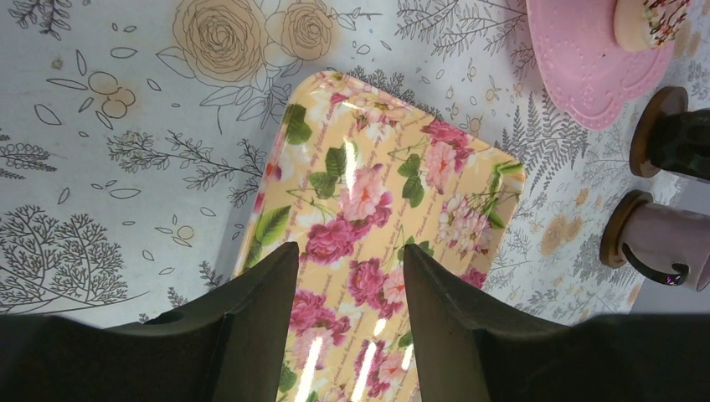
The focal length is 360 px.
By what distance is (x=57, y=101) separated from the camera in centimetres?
13.3

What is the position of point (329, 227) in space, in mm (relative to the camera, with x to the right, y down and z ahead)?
(-16, 13, 214)

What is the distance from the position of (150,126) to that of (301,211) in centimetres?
8.4

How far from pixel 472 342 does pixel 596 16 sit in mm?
338

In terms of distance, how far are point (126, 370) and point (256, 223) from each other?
0.142m

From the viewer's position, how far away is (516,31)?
25.2 cm

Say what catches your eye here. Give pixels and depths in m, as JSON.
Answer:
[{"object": "floral tray", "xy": [377, 167], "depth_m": 0.219}]

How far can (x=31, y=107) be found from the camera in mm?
130

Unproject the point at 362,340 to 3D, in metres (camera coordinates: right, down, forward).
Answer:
(0.004, 0.098, 0.260)

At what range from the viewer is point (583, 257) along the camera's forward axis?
1.457 ft

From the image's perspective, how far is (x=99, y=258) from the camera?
0.515 feet

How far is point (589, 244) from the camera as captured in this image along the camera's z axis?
0.440 m

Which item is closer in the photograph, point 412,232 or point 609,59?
point 412,232

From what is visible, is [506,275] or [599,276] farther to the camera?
[599,276]

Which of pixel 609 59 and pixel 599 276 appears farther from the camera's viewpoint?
pixel 599 276

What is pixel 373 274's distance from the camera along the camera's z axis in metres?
0.244

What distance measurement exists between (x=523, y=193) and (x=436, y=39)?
17.3 cm

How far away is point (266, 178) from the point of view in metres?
0.170
